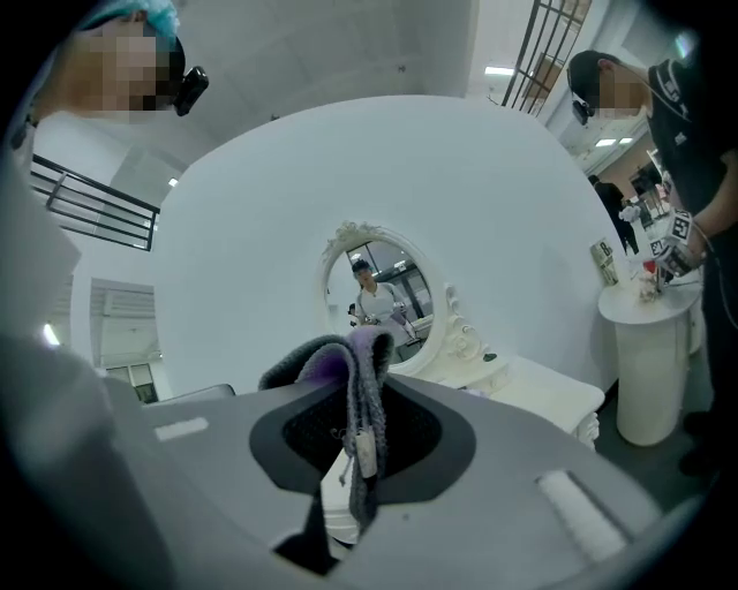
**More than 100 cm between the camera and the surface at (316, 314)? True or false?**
False.

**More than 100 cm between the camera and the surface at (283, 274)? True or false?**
False.

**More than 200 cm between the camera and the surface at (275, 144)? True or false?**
False.

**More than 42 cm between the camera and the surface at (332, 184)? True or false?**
True.

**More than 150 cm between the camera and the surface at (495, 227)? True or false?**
False.

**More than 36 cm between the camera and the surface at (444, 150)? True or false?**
True.

